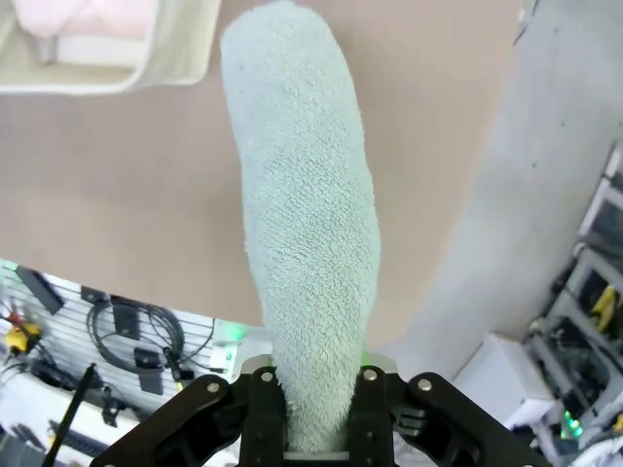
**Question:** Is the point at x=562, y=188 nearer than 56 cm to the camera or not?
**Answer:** No.

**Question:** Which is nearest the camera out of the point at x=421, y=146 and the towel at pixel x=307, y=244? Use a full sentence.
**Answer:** Between the point at x=421, y=146 and the towel at pixel x=307, y=244, the lens is nearest to the towel at pixel x=307, y=244.

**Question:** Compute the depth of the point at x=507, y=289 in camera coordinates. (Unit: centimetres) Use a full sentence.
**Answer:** The point at x=507, y=289 has a depth from the camera of 161.5 cm.

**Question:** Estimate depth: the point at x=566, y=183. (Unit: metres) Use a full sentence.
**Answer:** The distance between the lens and the point at x=566, y=183 is 1.355 m.

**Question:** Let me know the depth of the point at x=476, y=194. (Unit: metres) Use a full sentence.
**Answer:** The distance between the lens and the point at x=476, y=194 is 1.384 m.

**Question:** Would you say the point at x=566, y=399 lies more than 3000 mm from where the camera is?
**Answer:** No.

